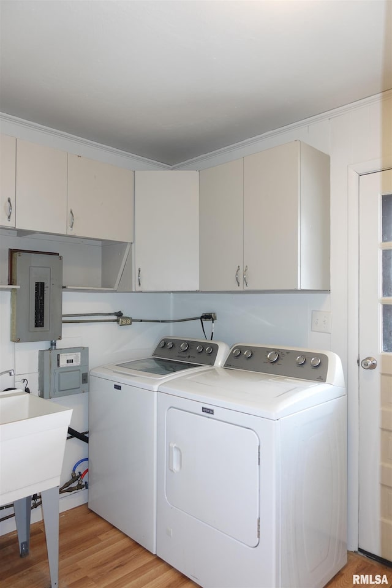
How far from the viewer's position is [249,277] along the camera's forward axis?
2299mm

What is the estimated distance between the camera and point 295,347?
7.49ft

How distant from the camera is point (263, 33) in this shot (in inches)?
64.8

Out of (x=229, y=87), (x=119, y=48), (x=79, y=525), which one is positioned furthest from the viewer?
(x=79, y=525)

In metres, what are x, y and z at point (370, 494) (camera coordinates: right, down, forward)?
(0.93, 1.07, 2.16)

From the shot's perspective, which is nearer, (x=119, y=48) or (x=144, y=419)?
(x=119, y=48)

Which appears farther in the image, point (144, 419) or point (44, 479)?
point (144, 419)

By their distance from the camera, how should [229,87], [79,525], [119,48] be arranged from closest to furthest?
[119,48], [229,87], [79,525]

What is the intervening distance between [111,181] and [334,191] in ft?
4.40

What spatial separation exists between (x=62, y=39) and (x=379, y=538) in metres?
2.82

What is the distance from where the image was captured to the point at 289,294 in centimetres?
254

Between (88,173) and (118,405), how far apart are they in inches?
55.0

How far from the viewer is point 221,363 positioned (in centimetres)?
256

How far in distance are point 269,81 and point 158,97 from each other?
581mm

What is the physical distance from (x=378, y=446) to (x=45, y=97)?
8.43 ft

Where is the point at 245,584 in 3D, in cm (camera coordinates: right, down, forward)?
(22, 125, 175)

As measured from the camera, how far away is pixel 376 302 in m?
2.17

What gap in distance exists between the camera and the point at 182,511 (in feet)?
6.66

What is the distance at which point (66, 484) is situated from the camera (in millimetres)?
2625

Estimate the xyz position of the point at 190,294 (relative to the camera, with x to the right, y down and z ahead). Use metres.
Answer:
(-0.05, 0.00, 3.17)

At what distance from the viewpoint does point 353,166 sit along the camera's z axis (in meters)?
2.25

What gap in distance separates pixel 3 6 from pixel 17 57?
0.34m
